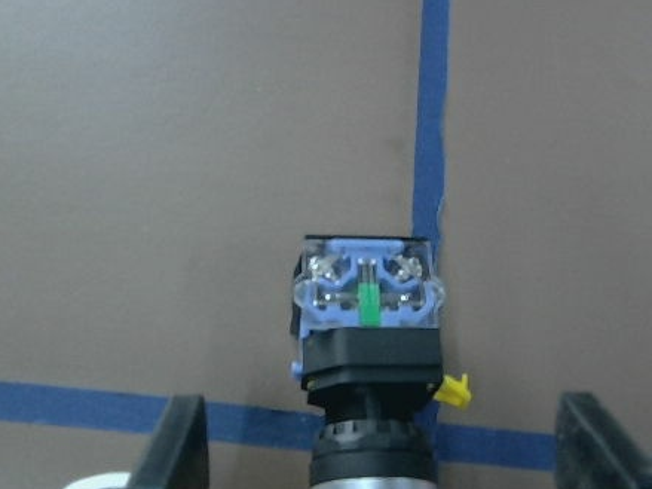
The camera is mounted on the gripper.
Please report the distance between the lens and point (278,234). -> 20.5 cm
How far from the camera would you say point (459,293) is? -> 20.2 cm
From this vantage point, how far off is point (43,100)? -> 21.7 cm
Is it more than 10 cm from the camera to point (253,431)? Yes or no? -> yes
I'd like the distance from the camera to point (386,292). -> 16.6 cm
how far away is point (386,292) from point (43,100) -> 12.7 cm
